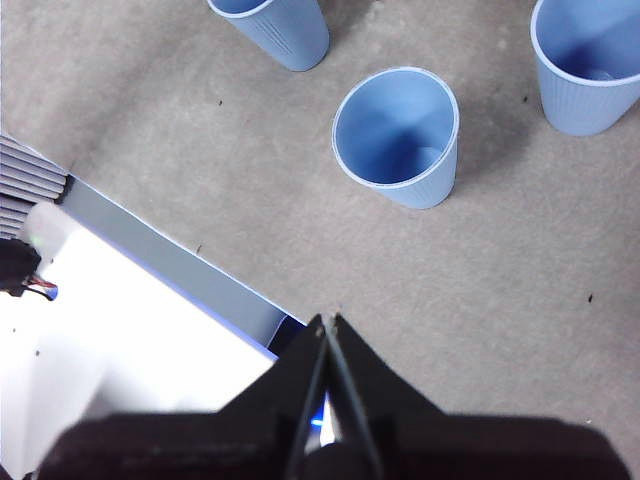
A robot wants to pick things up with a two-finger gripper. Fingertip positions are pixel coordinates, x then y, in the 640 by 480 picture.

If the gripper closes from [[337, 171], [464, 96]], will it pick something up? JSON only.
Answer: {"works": true}

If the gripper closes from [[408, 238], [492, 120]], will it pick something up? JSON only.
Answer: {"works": false, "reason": "slips"}

